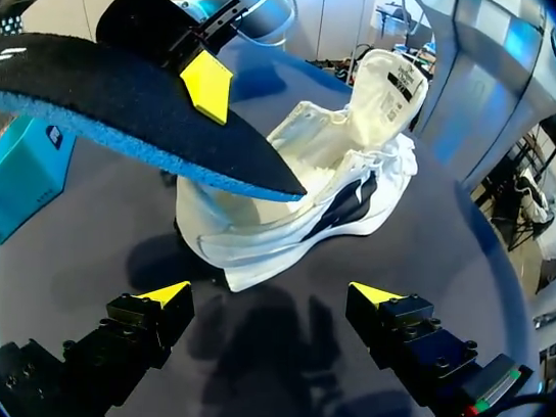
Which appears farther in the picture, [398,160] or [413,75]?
[398,160]

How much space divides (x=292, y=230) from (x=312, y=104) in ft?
0.324

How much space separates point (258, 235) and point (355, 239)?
0.444 feet

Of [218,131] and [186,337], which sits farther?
[186,337]

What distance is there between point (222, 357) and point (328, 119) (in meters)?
0.233

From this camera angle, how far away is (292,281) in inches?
7.93

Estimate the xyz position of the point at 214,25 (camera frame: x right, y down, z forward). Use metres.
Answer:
(-0.048, -0.141, 0.116)

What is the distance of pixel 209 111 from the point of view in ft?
0.292

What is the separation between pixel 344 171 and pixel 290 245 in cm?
7.3

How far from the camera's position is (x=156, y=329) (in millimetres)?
61

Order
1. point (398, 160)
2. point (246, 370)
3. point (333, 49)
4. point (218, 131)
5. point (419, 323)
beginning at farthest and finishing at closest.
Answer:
point (333, 49) → point (398, 160) → point (246, 370) → point (218, 131) → point (419, 323)

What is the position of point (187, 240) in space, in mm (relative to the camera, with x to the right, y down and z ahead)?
(-62, 23, 140)

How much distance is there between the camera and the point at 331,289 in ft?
0.649

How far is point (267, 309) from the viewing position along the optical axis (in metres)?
0.186

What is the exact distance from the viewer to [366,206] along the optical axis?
19.6cm

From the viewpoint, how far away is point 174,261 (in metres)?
0.204

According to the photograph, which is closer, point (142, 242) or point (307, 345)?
point (307, 345)

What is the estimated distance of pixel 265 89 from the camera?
1.305 ft

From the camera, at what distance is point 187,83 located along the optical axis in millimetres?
91

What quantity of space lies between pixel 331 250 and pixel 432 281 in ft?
0.453

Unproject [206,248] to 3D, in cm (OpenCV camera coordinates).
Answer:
(-4.8, 2.8, 13.9)

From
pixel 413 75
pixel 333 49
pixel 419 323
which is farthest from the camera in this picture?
pixel 333 49

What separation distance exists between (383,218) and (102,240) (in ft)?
1.130
